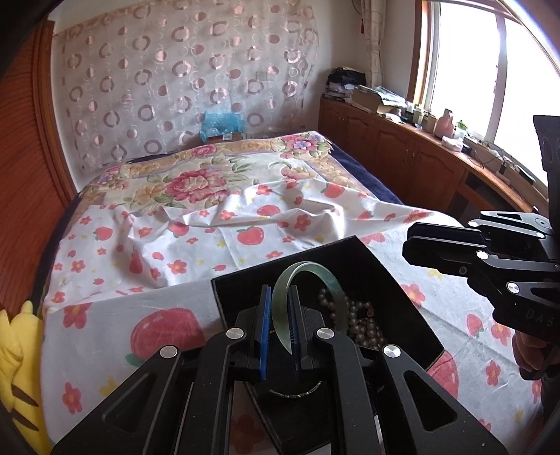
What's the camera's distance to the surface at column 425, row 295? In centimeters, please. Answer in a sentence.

The surface at column 425, row 295 sits about 20.0 centimetres away.

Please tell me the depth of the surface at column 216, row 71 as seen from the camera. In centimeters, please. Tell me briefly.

Roughly 131.0 centimetres from the viewpoint.

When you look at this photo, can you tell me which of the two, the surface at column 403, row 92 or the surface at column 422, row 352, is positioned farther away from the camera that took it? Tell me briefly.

The surface at column 403, row 92.

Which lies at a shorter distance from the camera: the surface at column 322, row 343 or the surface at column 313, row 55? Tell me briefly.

Closer: the surface at column 322, row 343

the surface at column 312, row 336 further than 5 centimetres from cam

yep

